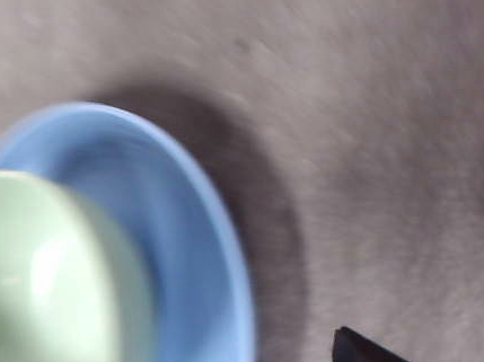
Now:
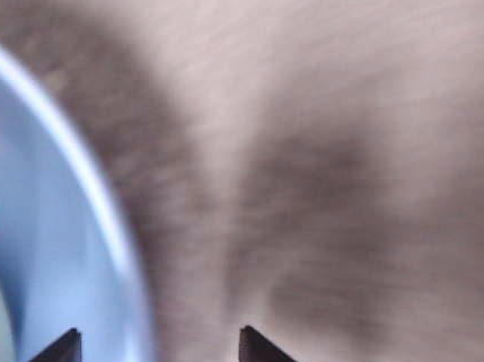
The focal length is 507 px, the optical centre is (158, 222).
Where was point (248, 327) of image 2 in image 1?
on the gripper
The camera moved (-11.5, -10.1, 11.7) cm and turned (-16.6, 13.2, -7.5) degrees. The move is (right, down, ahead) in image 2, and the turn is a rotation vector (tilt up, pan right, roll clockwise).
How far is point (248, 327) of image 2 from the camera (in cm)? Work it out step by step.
Match in image 1: it moves with the camera, so can't triangulate
Depth ≈ 11.9 cm
